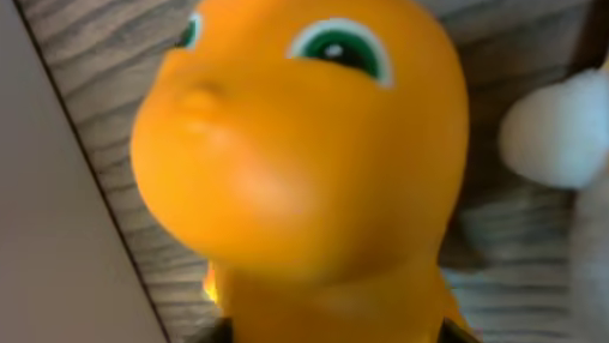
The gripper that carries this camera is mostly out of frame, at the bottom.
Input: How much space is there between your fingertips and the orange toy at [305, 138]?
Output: About 0.055 m
